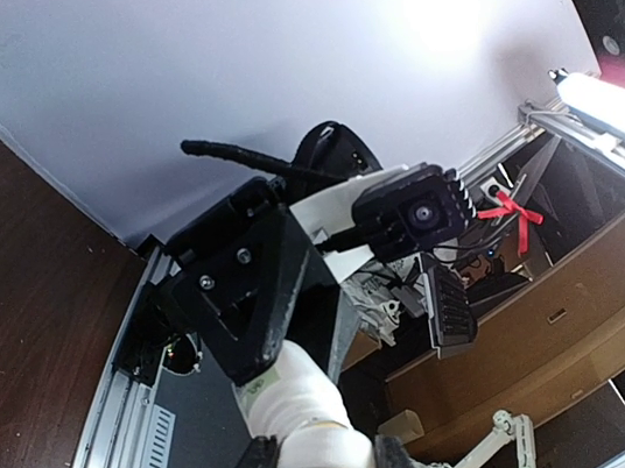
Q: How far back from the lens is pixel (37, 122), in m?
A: approximately 0.602 metres
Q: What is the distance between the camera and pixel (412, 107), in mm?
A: approximately 644 millimetres
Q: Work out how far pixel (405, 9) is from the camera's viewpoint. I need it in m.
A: approximately 0.558 metres
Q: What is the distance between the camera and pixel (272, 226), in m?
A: approximately 0.168 metres
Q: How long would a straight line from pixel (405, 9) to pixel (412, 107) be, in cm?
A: approximately 17.1 centimetres
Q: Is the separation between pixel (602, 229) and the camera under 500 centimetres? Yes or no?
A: yes
